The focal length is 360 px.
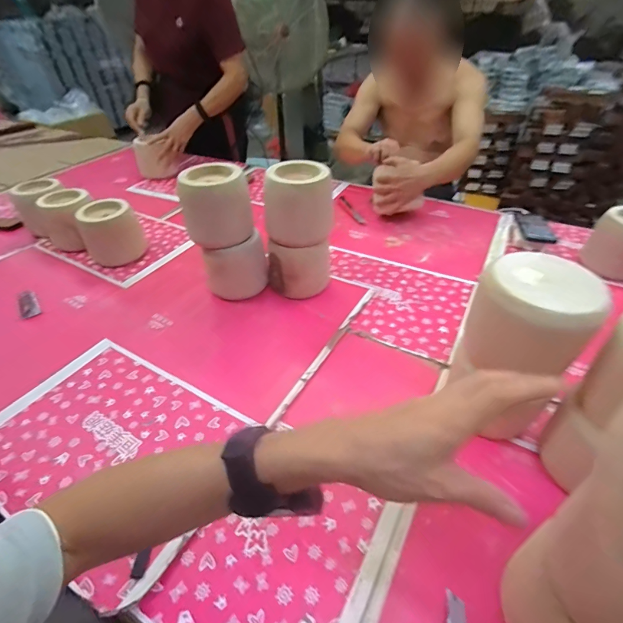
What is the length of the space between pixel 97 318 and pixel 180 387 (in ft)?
1.168

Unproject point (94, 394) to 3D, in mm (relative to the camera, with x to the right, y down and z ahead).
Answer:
(-382, 147, 641)

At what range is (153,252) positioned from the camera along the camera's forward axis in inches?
38.90

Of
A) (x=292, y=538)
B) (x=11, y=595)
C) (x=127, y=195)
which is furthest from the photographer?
(x=127, y=195)

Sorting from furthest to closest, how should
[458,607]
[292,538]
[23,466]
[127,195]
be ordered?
[127,195] → [23,466] → [292,538] → [458,607]

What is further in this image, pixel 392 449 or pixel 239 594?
pixel 239 594

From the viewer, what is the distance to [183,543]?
17.94 inches

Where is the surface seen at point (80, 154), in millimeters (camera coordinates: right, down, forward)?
(-1061, -722, 1670)

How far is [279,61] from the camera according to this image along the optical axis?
7.126 feet

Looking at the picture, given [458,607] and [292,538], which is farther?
[292,538]

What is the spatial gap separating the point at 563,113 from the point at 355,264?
1.916m

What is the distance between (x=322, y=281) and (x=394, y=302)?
167 mm

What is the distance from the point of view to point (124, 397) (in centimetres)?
63.2

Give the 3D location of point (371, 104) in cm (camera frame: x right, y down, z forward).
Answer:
(23.6, -80.8, 142.1)

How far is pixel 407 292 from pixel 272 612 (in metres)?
0.626

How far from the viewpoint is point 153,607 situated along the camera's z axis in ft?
1.358

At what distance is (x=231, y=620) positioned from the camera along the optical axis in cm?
40.3

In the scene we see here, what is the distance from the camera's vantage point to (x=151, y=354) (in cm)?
75.3

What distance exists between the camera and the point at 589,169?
81.19 inches

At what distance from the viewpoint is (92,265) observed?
3.170ft

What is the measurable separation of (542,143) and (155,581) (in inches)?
100.74

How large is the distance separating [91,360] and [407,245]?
2.639 ft

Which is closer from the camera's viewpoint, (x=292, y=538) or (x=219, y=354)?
(x=292, y=538)
